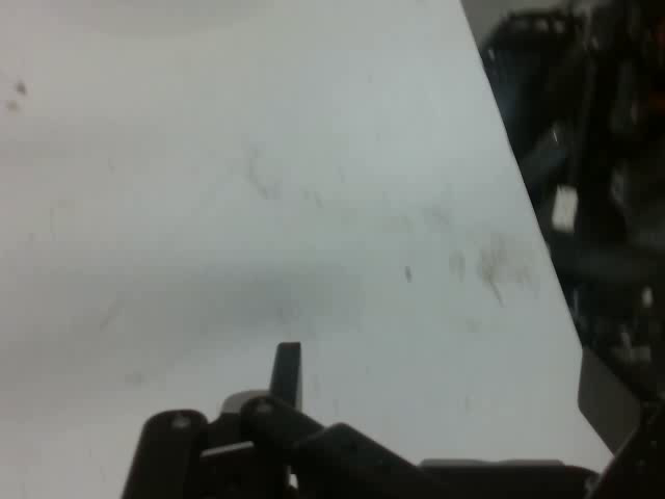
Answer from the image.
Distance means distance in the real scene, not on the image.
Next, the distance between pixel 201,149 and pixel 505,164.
The distance is about 18.0 cm.
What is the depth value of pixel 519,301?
Pixel 519,301 sits about 35.7 cm away.
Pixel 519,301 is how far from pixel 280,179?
Around 15.4 cm, point to point.
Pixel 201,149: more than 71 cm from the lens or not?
no
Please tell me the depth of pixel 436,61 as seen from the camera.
It's roughly 39.1 cm from the lens.
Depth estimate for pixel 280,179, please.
Approximately 36.6 cm.
